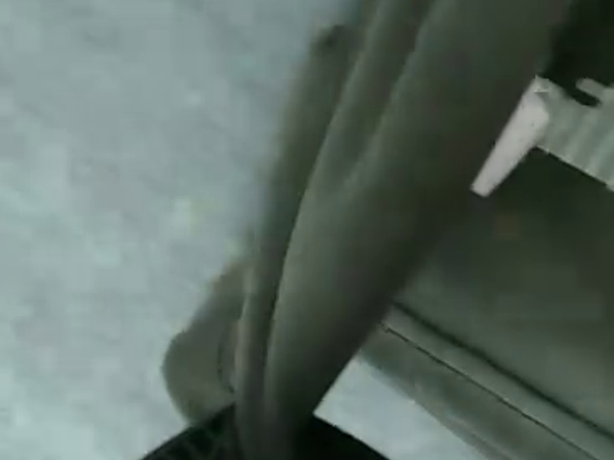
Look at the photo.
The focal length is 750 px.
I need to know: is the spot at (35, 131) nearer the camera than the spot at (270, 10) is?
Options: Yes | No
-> No
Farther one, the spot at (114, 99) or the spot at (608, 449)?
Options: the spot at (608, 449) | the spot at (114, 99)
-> the spot at (114, 99)
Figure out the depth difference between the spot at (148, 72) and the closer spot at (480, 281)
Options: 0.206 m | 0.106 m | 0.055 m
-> 0.055 m
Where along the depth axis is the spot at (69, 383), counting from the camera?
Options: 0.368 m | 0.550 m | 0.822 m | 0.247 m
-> 0.247 m
